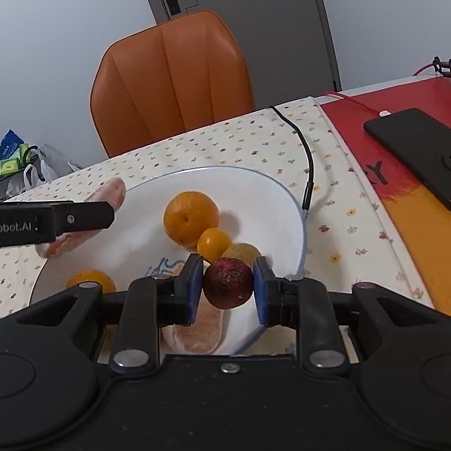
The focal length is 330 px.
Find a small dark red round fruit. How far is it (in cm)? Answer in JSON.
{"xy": [226, 278], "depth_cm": 12.1}
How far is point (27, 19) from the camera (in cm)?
150.3
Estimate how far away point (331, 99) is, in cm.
44.1
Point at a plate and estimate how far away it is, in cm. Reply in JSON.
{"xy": [259, 211], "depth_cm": 24.2}
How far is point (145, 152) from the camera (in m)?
0.47
